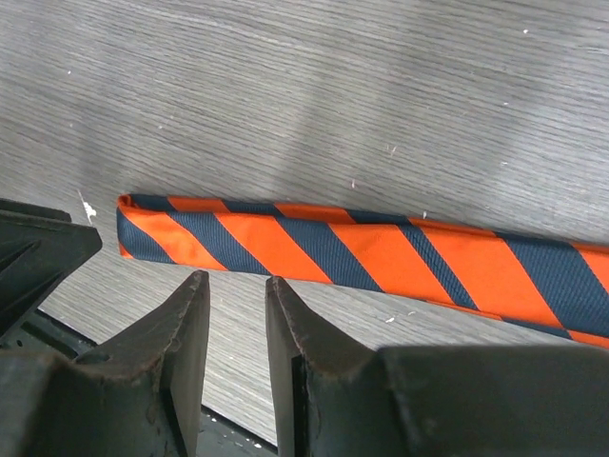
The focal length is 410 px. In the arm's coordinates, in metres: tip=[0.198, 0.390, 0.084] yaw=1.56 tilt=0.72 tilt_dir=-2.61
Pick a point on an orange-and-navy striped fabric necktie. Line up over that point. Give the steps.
Orange-and-navy striped fabric necktie: at (570, 289)
Going straight down, the gripper lands at: (286, 242)
Error right in the picture ≈ 0.116 m
Error up in the picture ≈ -0.007 m
Picture right, in the arm's axes = (cos(yaw), sin(yaw)) = (cos(1.56), sin(1.56)) = (0.011, 1.000)
Picture up, in the arm's axes = (-sin(yaw), cos(yaw)) = (-1.000, 0.011)
Move = error right × picture right + error up × picture up = 0.116 × (0.011, 1.000) + (-0.007) × (-1.000, 0.011) = (0.008, 0.116) m
Target = tip + move = (0.198, 0.390) + (0.008, 0.116) = (0.206, 0.506) m
Length of the move = √(0.008² + 0.116²) = 0.116 m
Lined up before the move (within 0.02 m)? 0.116 ≥ 0.02, so no
